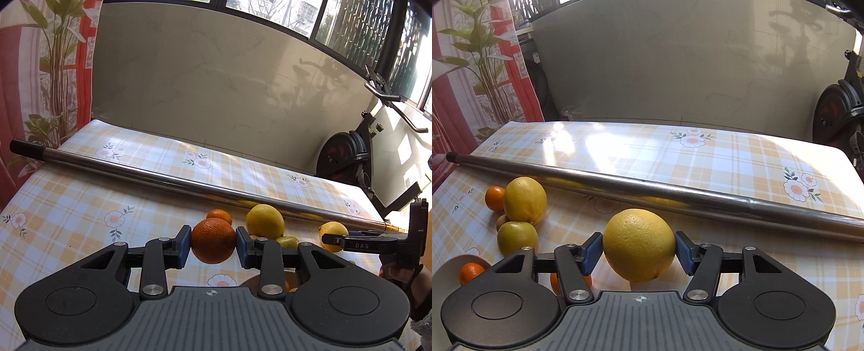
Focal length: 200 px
Need depth of the orange at pixel (213, 244) from the camera.
A. 13.3 centimeters B. 3.4 centimeters C. 6.8 centimeters D. 1.7 centimeters
A
Need depth of the point at (316, 209) from the camera.
A. 52.4 centimeters B. 37.1 centimeters C. 18.6 centimeters D. 26.2 centimeters
B
Need depth of the point at (335, 145) from the camera.
A. 65.7 centimeters B. 124.9 centimeters
B
Need depth of the point at (132, 31) from the camera.
A. 101.5 centimeters B. 209.5 centimeters C. 49.2 centimeters
A
